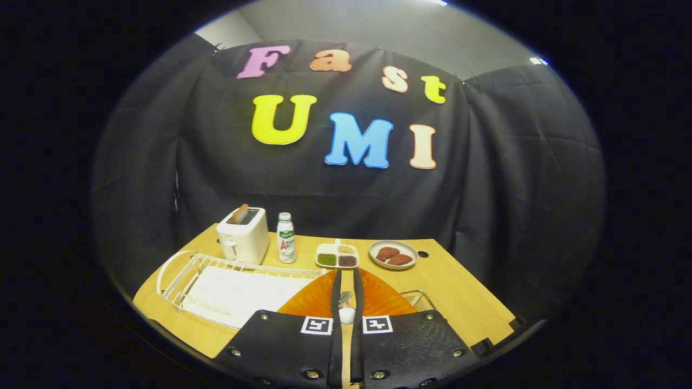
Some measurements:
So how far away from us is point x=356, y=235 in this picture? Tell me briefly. The estimated depth of point x=356, y=235 from the camera is 93.7 cm.
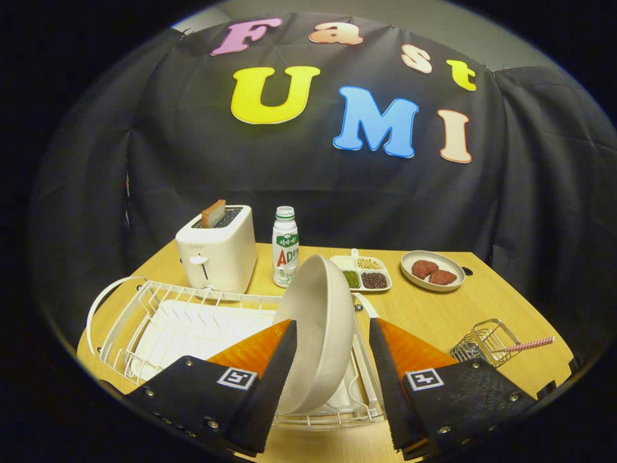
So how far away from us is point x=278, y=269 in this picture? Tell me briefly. The estimated depth of point x=278, y=269 from the camera is 42.2 cm.
